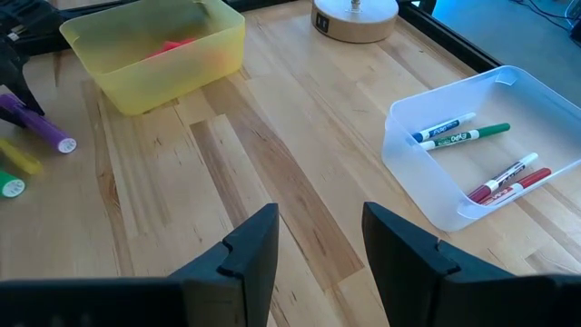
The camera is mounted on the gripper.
(1) Hand placement for shoving the purple marker @ column 41, row 126 toward the gripper: left or right side of it, from the camera's view?
Solution: Left
(2) As the wrist camera sees it, which direction, left or right, brings the gripper toward contact with the green marker @ column 475, row 134?
Solution: Right
(3) Which vertical line of a 3x3 composition grid lies closer to the purple marker @ column 41, row 126: left or right?
Solution: Left
(4) Measuring x from the photo's centre, increasing to the left, is the blue marker @ column 428, row 133's horizontal error negative or positive?
Solution: Negative
